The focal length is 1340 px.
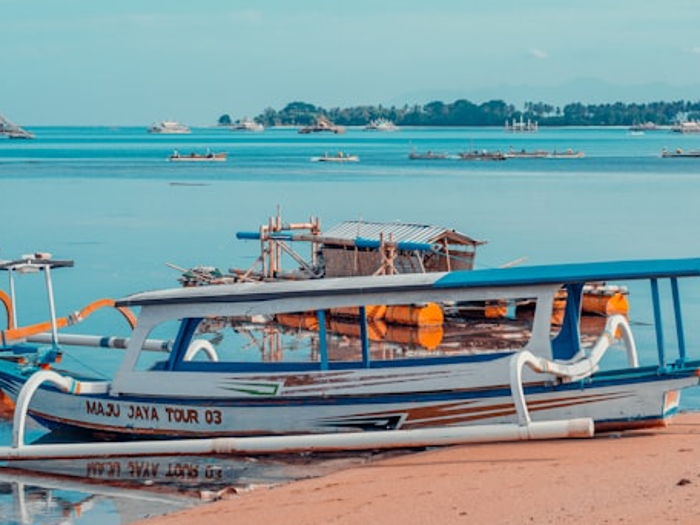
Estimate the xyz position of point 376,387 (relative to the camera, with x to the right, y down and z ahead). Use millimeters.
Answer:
(341, 1567, 16814)

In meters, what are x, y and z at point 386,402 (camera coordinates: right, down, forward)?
(0.45, 1.75, 16.76)

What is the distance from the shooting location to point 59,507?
1520 cm

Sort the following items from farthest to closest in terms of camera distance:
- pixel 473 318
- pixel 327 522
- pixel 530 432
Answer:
1. pixel 473 318
2. pixel 530 432
3. pixel 327 522

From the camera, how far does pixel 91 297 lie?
119ft

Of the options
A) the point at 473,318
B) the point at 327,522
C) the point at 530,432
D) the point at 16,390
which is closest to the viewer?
the point at 327,522

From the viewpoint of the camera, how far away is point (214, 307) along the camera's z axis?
1745cm

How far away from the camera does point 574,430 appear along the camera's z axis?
49.4 ft

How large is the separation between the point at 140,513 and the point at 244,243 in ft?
114

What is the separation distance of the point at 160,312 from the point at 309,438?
3.02m

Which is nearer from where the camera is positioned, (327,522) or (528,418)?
(327,522)

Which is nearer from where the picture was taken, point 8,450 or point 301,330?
point 8,450

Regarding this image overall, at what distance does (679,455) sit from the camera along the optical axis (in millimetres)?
13840

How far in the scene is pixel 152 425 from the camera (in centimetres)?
1783

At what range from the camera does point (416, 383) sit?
54.8 feet

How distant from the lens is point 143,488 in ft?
52.7

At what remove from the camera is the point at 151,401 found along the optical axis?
17.8m

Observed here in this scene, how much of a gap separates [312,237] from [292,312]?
1350 cm

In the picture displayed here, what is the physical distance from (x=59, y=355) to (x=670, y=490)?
12297 mm

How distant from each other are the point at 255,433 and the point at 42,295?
2084 centimetres

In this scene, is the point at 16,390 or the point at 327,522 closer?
the point at 327,522

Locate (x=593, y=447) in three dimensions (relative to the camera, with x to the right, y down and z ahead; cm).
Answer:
(271, 206, 1482)

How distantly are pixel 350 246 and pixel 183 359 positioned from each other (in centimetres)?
1140
